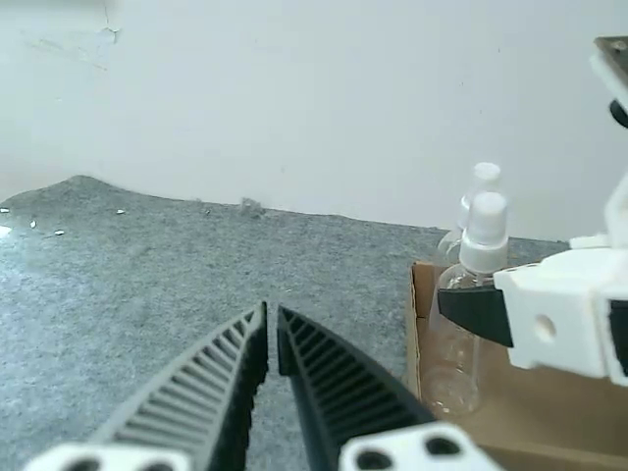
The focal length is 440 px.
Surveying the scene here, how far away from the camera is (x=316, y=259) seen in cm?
43.5

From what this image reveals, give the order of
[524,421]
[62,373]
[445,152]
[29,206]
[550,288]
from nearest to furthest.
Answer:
[550,288] < [524,421] < [62,373] < [445,152] < [29,206]

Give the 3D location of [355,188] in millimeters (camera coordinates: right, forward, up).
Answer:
(48, 492, 54)

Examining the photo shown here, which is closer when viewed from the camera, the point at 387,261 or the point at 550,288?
the point at 550,288

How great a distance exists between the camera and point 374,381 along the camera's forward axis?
93 mm

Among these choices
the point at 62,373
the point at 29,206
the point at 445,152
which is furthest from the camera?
the point at 29,206

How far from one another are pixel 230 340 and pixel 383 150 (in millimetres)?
382

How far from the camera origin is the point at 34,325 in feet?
1.17

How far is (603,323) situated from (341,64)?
0.35 m

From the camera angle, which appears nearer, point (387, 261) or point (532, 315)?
point (532, 315)

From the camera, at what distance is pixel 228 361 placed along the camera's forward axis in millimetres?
100

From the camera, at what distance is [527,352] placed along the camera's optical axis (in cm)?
17.2

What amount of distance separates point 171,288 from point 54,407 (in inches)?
5.24

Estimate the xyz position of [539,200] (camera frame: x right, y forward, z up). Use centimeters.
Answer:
(23.1, 45.3, 3.7)

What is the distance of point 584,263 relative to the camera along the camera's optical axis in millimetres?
161

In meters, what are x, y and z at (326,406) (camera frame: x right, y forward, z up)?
(0.003, 0.087, -0.033)

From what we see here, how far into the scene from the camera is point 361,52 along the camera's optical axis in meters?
0.42

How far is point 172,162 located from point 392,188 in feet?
0.86

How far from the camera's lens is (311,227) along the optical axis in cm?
49.1

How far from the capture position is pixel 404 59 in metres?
0.41

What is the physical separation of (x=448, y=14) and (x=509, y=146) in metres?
0.14

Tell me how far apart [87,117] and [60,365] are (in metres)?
0.32

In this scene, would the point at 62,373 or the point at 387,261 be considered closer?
the point at 62,373
